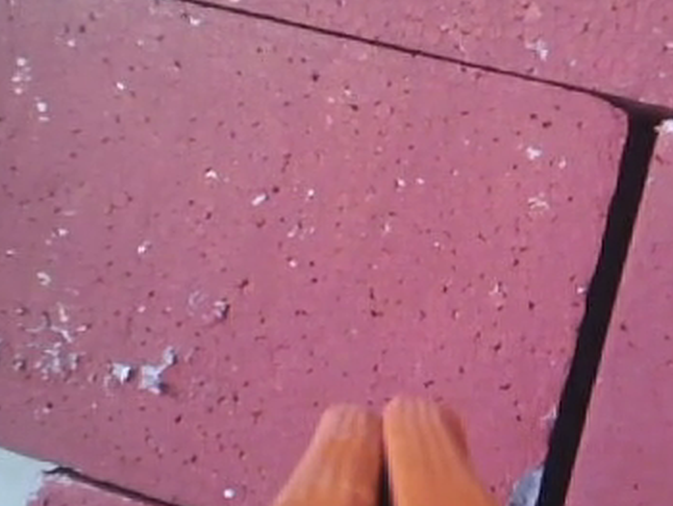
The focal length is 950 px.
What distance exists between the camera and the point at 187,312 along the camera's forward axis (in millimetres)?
235

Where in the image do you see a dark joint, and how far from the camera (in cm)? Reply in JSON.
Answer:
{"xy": [595, 310], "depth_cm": 21.5}

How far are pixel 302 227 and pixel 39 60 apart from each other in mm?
81

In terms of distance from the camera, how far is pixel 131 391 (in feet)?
0.78

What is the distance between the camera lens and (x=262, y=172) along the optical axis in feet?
0.76

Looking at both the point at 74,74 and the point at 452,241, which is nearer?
the point at 452,241

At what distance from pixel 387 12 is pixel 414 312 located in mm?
72

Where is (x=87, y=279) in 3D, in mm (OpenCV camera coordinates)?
(-62, 7, 242)

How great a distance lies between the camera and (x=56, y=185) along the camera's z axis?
9.59 inches

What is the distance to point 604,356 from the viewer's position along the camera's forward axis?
212 millimetres

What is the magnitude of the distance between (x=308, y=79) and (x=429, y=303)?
6.1cm

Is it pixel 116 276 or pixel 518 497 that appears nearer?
pixel 518 497

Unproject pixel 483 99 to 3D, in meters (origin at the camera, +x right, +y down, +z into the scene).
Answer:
(0.035, -0.036, 0.220)

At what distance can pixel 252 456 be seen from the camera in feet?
0.76

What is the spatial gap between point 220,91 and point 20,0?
0.06 metres

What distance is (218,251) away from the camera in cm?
23.4

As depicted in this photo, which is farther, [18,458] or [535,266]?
[18,458]

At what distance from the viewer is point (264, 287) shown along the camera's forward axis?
0.758 feet

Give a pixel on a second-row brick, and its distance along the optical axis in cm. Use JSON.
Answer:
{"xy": [222, 204], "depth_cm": 23.4}
